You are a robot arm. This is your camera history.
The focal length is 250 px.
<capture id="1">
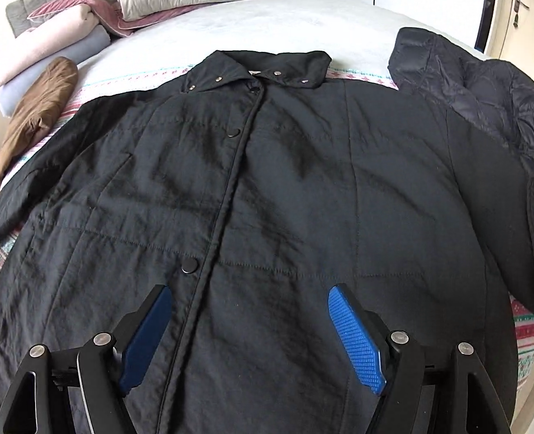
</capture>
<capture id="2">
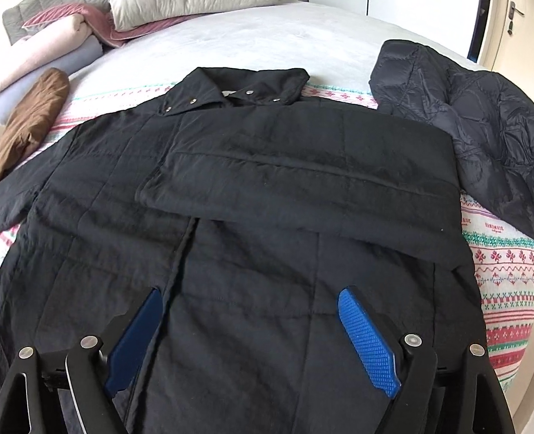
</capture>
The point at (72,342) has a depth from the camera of 16 cm.
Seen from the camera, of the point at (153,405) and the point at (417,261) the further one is the point at (417,261).
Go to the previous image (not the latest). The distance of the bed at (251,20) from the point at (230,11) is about 25 cm.
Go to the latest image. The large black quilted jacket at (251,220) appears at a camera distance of 22 cm.
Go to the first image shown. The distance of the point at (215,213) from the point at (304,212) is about 8 cm.
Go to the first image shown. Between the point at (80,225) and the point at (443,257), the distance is 38 cm.
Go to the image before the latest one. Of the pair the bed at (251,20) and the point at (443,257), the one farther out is the bed at (251,20).
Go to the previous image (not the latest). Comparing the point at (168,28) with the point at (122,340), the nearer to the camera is the point at (122,340).
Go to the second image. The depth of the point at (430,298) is 17 cm.
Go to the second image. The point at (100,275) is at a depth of 21 cm.
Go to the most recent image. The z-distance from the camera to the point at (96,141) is 34 cm.
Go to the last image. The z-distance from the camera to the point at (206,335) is 18 cm.
